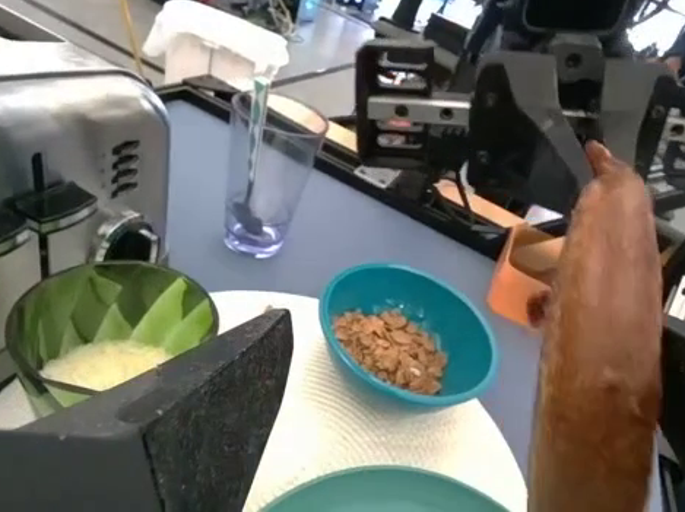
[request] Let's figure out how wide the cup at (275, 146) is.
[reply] roughly 72 millimetres
